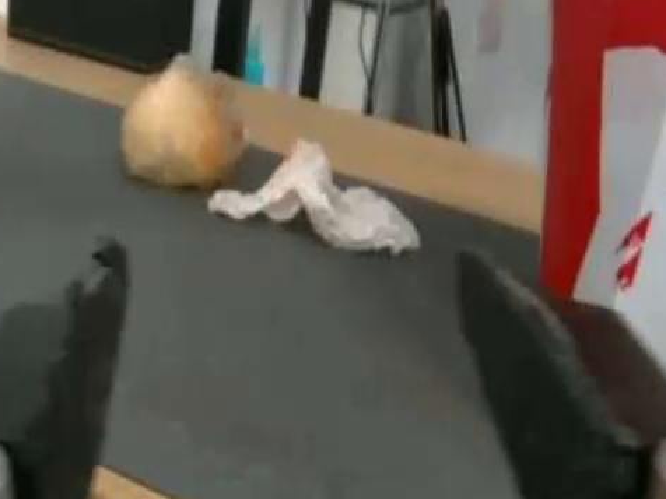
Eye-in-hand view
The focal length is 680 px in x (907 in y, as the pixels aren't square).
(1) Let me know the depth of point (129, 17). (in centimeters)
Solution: approximately 81.7cm
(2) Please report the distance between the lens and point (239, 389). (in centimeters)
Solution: approximately 30.4cm
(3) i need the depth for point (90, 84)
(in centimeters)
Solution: approximately 70.4cm
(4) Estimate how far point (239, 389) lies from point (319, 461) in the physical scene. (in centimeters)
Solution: approximately 5.0cm
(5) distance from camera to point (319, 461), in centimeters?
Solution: approximately 27.5cm
